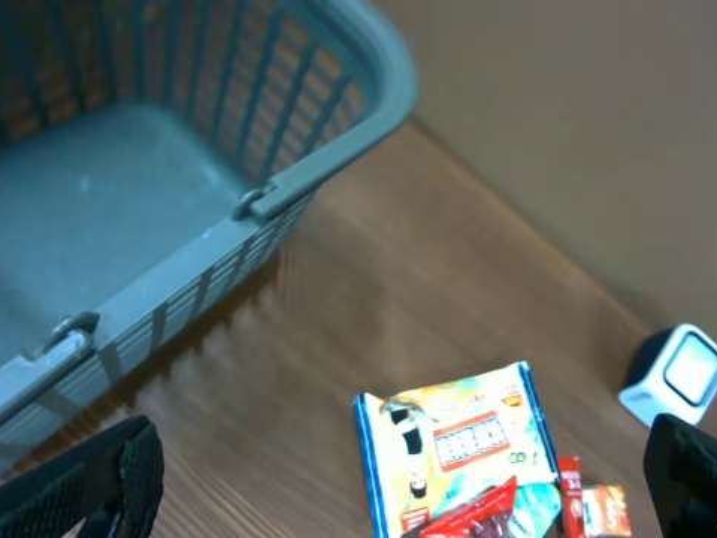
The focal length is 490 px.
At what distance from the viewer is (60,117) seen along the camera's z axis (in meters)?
0.48

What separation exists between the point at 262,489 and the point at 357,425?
0.337 ft

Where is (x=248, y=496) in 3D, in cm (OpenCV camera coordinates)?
(-9.7, 20.5, 44.4)

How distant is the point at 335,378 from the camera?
512mm

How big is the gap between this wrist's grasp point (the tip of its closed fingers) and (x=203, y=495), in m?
0.40

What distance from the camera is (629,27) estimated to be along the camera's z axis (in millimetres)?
460

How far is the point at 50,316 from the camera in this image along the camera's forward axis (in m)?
0.43

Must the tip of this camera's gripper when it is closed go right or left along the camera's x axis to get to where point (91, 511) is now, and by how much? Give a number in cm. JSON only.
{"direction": "left", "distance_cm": 5.0}

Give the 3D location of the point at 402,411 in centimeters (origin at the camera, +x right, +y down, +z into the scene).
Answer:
(4.5, 14.0, 47.5)

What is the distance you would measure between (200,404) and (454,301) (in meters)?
0.31

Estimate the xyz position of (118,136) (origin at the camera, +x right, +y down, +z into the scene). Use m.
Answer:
(-0.240, -0.134, 0.513)

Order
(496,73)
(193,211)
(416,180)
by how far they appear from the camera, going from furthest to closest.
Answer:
(416,180)
(496,73)
(193,211)

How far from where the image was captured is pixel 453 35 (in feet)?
1.90

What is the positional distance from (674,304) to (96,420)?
2.339 ft

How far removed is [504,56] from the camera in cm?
55.8

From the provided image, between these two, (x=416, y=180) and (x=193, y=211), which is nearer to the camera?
(x=193, y=211)

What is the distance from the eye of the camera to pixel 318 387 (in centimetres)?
50.3

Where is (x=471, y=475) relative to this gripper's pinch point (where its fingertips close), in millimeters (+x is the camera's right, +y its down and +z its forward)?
(106, 174, 381)

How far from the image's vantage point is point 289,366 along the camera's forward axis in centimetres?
50.3

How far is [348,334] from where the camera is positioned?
21.10 inches

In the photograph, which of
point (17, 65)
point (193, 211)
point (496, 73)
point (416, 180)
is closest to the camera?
point (17, 65)

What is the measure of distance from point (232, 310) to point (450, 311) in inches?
9.98

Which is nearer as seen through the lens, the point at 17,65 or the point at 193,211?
the point at 17,65

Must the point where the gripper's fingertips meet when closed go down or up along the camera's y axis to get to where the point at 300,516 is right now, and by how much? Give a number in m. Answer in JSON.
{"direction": "down", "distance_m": 0.193}

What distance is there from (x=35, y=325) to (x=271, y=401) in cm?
20.8

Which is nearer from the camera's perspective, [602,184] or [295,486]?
[295,486]

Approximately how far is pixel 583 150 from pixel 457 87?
0.18m
